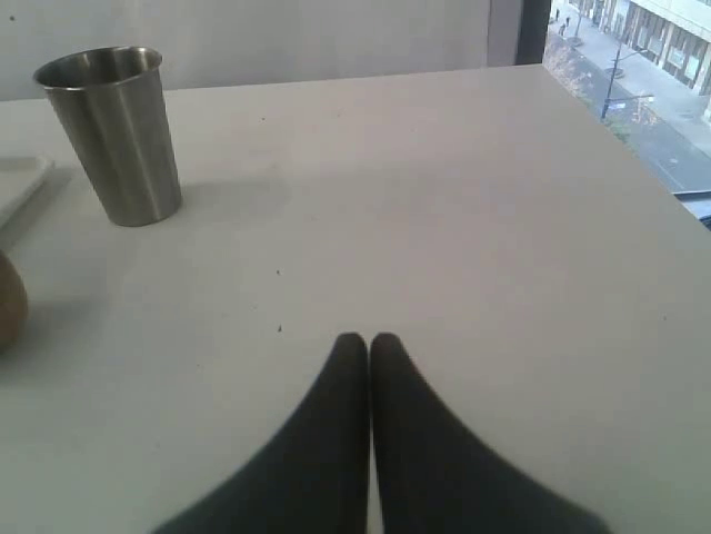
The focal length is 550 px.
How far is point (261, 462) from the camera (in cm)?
7.0
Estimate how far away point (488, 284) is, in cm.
36.6
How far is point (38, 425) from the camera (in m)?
0.29
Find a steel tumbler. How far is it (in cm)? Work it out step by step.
Location: (114, 134)
Edges: (95, 49), (120, 225)
Size in the image = √((120 - 95)² + (225 - 49)²) = 178 px
Real size ≈ 13.4 cm
Depth = focal length · real size / size in the image = 550 · 13.4 / 178 = 41.4 cm
